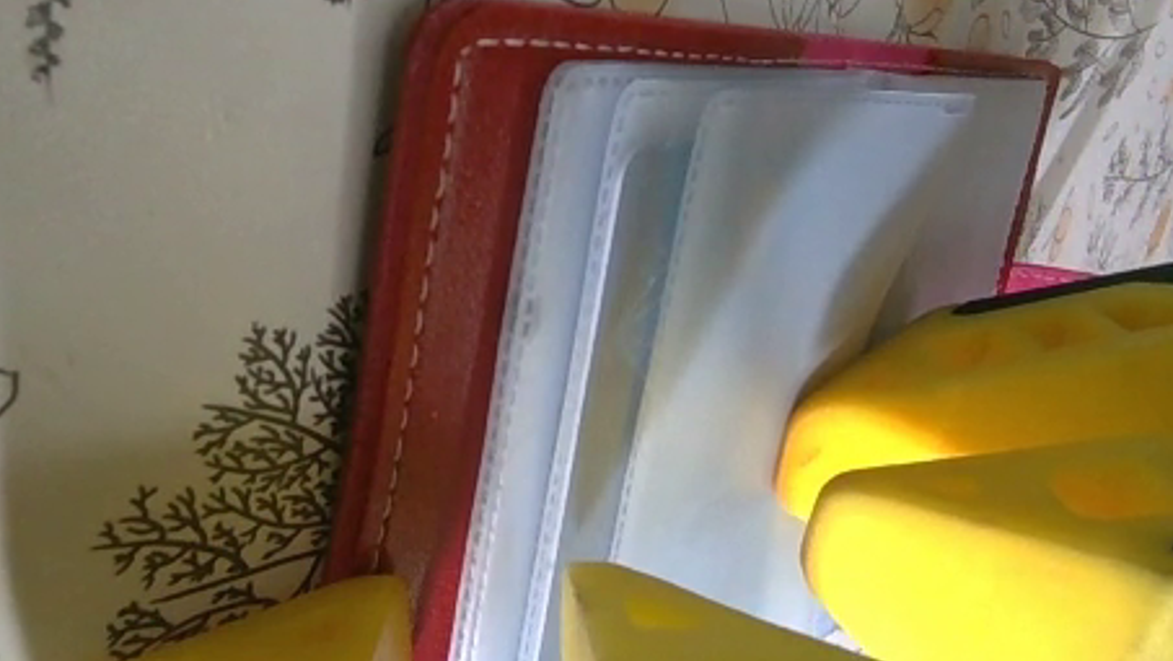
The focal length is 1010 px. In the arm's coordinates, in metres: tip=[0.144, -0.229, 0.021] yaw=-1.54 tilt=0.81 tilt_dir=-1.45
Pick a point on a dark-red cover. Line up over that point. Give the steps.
Dark-red cover: at (482, 63)
Going straight down, the gripper lands at: (473, 610)
Error right in the image ≈ 0.004 m
Error up in the image ≈ 0.051 m
Image right, in the arm's axes = (cos(yaw), sin(yaw)) = (cos(-1.54), sin(-1.54)) = (0.031, -1.000)
Image up, in the arm's axes = (-sin(yaw), cos(yaw)) = (1.000, 0.031)
Move = error right * image right + error up * image up = 0.004 * (0.031, -1.000) + 0.051 * (1.000, 0.031) = (0.051, -0.002) m
Target = tip + move = (0.144, -0.229) + (0.051, -0.002) = (0.195, -0.231) m
Length of the move = sqrt(0.051^2 + (-0.002)^2) = 0.051 m
Lined up before moving (within 0.02 m)? 0.051 >= 0.02, so no
